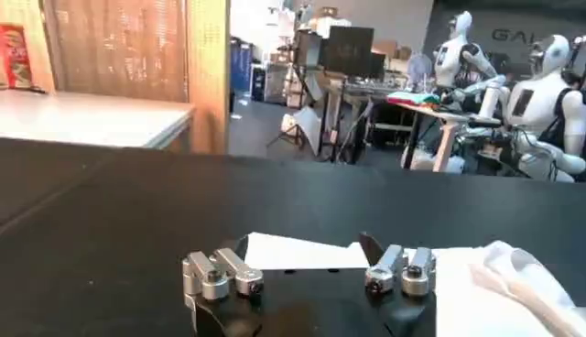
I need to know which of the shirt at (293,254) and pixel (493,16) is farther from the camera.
Pixel (493,16)

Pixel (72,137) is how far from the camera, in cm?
63.3 cm

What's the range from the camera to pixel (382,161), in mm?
3541 mm

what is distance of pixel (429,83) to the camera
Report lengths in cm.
303.8 cm

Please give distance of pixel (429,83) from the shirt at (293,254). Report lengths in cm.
319.0 cm

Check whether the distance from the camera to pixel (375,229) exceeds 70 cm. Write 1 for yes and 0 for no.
0

